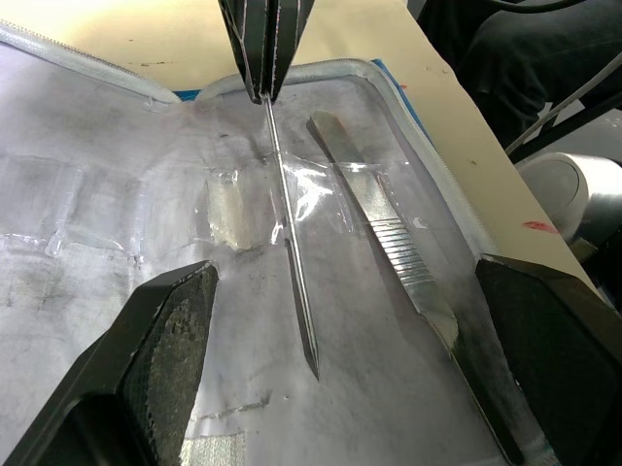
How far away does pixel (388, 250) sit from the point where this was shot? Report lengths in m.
That's 0.107 meters.
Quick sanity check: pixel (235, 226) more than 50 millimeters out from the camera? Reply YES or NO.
YES.
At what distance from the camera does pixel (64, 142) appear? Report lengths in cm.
The camera is 12.0 centimeters from pixel (64, 142).
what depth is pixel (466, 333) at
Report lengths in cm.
Around 9.2 centimeters.
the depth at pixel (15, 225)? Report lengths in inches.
Approximately 3.8 inches.
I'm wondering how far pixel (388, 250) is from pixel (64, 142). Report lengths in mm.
Roughly 105 millimeters in a straight line.
